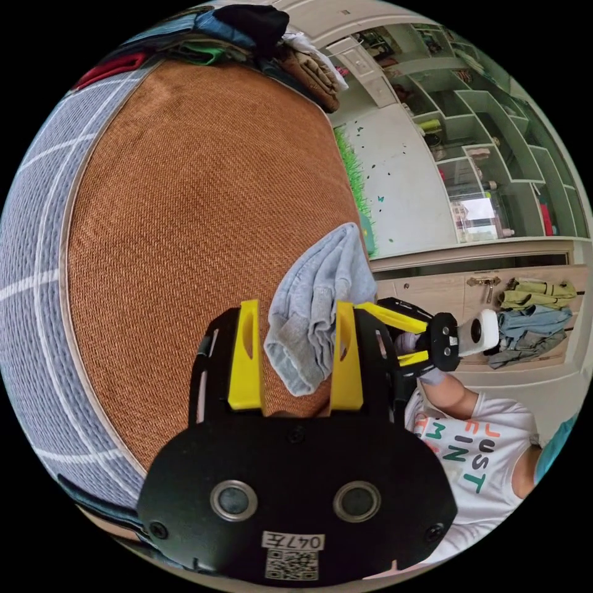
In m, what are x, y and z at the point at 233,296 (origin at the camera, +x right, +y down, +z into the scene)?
(-0.129, -0.009, 0.332)

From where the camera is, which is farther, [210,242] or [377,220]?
[377,220]

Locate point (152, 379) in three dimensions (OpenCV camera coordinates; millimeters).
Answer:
(-240, 128, 206)

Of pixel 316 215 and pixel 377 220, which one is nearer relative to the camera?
pixel 316 215

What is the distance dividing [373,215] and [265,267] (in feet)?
7.502

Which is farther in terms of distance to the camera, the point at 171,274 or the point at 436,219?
the point at 436,219

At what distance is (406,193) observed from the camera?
1689 millimetres

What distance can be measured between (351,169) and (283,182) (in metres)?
2.443

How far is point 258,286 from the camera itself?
0.376 metres

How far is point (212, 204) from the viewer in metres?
0.298

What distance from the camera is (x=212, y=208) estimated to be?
300 millimetres

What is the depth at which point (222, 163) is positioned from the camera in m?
0.306

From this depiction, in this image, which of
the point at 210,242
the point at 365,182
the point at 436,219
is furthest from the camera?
the point at 365,182

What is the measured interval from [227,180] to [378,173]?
2470 mm

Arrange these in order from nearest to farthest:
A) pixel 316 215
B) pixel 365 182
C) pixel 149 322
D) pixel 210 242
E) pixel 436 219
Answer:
pixel 149 322 < pixel 210 242 < pixel 316 215 < pixel 436 219 < pixel 365 182

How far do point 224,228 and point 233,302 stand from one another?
153mm

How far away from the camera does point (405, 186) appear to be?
1663mm

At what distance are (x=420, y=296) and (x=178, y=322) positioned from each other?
220.1 cm

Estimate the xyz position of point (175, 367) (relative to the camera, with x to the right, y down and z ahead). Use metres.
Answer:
(-0.210, 0.113, 0.239)

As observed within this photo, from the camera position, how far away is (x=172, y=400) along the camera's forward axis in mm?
223

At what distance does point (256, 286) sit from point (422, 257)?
7.660 ft

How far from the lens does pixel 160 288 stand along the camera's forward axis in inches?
9.08

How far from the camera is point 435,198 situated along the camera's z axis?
1.450 m
